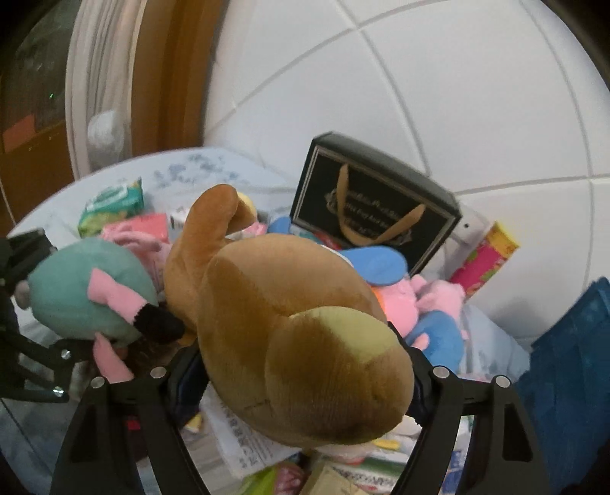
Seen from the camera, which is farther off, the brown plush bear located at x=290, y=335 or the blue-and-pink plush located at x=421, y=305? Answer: the blue-and-pink plush
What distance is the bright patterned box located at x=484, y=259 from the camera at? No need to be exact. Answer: 32 cm
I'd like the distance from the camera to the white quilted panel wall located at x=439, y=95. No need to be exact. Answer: 32 cm
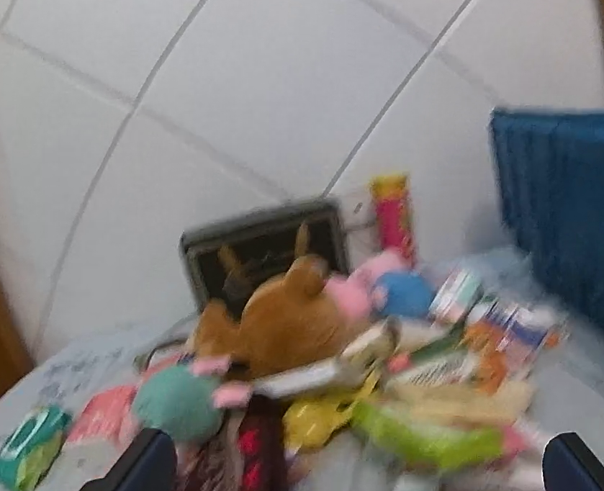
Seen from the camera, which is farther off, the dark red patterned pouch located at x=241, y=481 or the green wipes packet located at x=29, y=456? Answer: the green wipes packet
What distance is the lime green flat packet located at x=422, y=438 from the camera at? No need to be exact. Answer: 30 cm
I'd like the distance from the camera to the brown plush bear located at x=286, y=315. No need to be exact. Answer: 45 cm
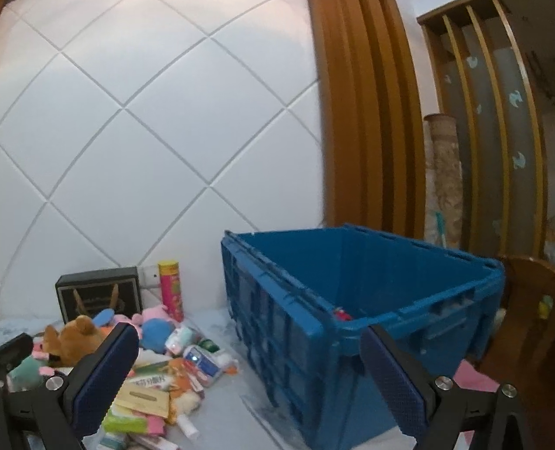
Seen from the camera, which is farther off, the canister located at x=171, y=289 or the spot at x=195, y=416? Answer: the canister located at x=171, y=289
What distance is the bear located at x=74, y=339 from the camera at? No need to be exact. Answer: 39 cm
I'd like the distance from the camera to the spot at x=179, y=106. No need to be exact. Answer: 84 cm
